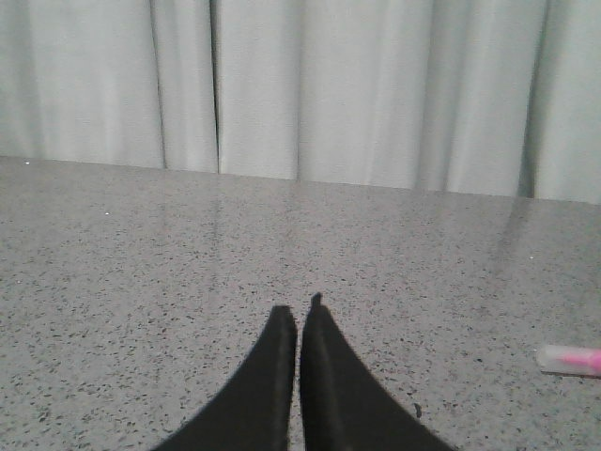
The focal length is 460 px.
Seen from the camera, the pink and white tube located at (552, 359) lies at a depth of 28.6 cm.
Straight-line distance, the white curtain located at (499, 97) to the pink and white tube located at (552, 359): 38.6 cm.
